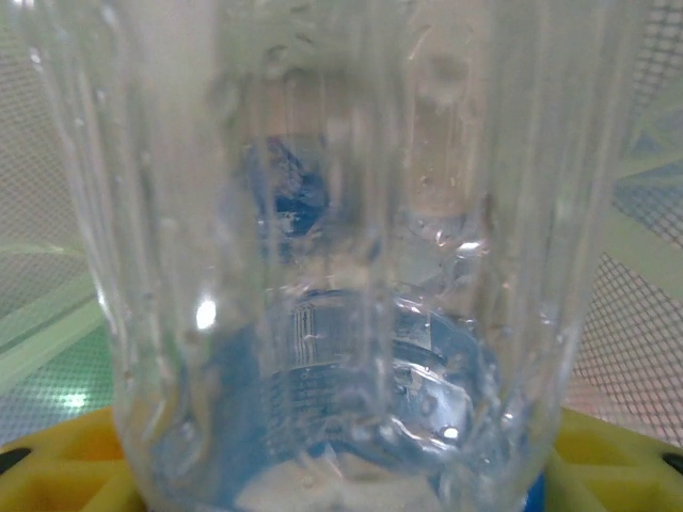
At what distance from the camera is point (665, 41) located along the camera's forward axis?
0.245 m

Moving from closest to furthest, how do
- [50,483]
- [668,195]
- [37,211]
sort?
[50,483], [668,195], [37,211]

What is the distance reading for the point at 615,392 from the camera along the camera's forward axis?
294mm

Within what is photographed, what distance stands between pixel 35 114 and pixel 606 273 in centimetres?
39.4

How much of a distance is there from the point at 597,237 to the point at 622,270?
29 millimetres

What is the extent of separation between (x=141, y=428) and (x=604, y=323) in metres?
0.304

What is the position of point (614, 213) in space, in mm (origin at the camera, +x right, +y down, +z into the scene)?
(178, -27, 269)

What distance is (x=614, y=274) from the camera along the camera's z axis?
0.911ft

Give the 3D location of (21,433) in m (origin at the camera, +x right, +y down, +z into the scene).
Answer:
(-0.204, 0.114, 0.266)

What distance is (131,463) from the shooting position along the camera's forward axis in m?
0.061

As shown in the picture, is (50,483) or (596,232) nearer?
(50,483)

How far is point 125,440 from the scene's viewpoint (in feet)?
0.234

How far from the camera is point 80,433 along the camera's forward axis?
6.8cm

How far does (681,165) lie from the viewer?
259 mm

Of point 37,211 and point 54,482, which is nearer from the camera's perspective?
point 54,482

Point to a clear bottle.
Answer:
(342, 267)

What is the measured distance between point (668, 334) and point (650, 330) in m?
0.013

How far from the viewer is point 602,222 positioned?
271 millimetres
